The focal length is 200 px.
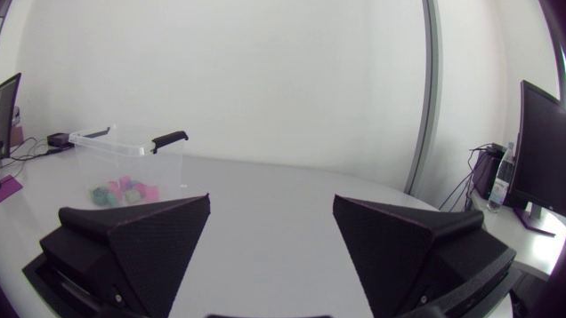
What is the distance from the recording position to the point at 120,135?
0.431 meters

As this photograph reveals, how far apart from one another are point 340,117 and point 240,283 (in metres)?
0.695

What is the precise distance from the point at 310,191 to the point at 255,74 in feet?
1.533

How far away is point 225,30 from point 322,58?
395 mm

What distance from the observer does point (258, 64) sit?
27.49 inches

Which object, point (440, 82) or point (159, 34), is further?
point (159, 34)

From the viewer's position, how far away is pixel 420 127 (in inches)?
23.58

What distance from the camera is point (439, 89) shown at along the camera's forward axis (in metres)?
0.511

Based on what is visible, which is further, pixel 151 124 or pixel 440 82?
pixel 151 124

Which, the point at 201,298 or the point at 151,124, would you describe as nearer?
the point at 201,298

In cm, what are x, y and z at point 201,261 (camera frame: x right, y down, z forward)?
(-13.4, 17.5, 28.9)

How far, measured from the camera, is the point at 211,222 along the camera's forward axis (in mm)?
399

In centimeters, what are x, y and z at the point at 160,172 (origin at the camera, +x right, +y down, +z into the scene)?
(-25.2, 3.1, 36.4)

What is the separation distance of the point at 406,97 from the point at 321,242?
762 mm

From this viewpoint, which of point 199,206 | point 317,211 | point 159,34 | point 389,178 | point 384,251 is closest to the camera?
point 384,251

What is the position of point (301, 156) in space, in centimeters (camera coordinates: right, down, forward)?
(7.4, -0.9, 82.0)

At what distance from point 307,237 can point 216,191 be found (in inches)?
11.18

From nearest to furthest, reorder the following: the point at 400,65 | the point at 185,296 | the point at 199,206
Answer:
the point at 199,206 → the point at 185,296 → the point at 400,65

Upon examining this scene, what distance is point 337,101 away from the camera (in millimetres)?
761

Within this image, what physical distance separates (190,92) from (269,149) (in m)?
0.392

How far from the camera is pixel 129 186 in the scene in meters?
0.297

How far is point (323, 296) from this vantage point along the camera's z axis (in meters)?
0.252

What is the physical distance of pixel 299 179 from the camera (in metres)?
0.695
